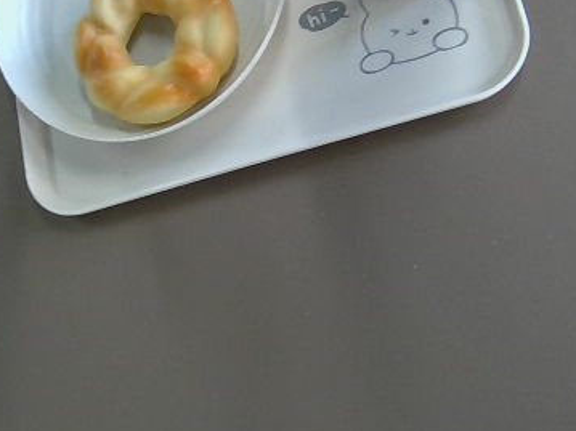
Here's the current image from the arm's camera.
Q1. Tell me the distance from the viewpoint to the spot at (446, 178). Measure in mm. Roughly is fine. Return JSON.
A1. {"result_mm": 408}

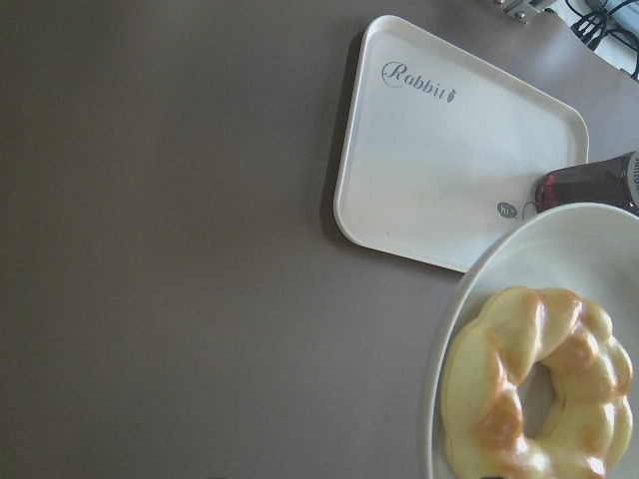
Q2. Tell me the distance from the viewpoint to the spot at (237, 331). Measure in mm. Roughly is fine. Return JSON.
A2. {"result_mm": 359}

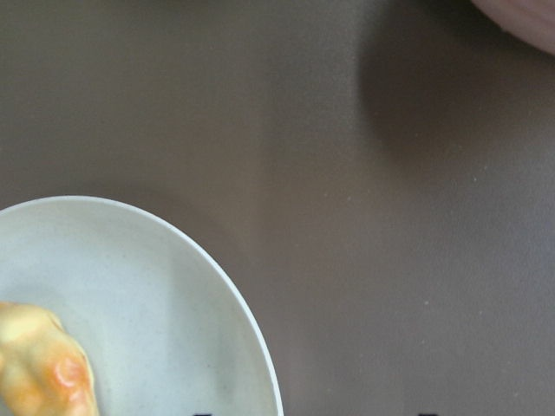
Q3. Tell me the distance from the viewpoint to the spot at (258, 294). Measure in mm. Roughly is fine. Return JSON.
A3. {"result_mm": 188}

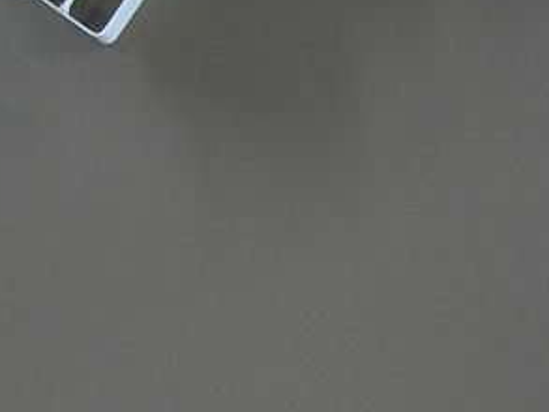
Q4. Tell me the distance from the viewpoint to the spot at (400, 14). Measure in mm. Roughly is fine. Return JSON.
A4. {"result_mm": 437}

